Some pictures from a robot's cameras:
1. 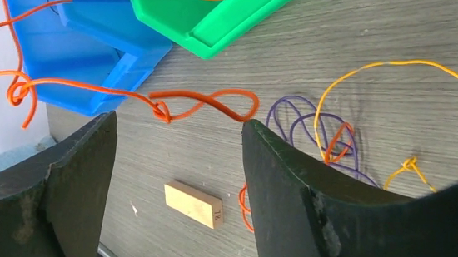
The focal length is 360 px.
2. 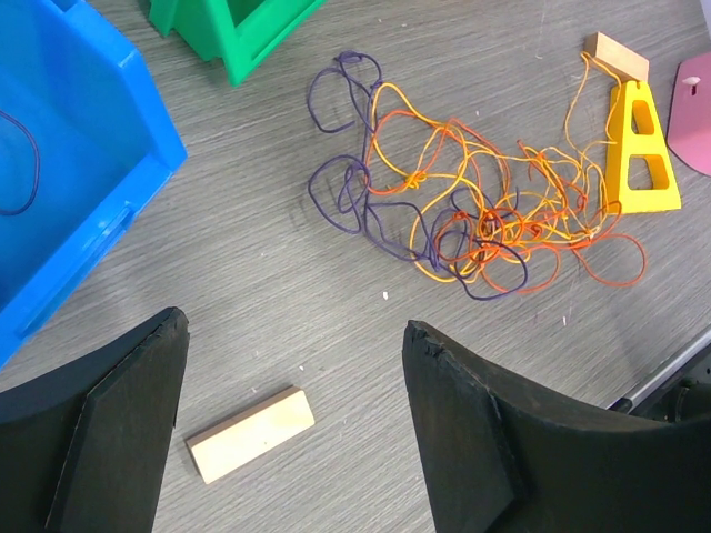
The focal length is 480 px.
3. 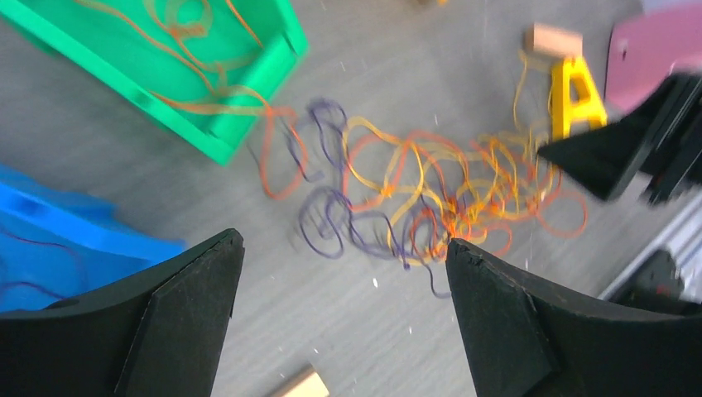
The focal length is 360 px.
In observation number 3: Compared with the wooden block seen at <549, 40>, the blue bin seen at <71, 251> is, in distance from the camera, closer.
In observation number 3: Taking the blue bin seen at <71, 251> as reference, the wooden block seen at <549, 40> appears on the right side in the photo.
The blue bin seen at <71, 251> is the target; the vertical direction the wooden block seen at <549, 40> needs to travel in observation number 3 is down.
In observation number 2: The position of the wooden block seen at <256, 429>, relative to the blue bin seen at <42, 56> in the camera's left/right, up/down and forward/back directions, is 84 millimeters to the right, 188 millimeters down and 82 millimeters forward.
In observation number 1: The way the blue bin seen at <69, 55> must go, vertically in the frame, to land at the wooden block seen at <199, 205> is down.
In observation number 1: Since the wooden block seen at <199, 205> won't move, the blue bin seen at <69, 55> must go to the right in the image to meet it.
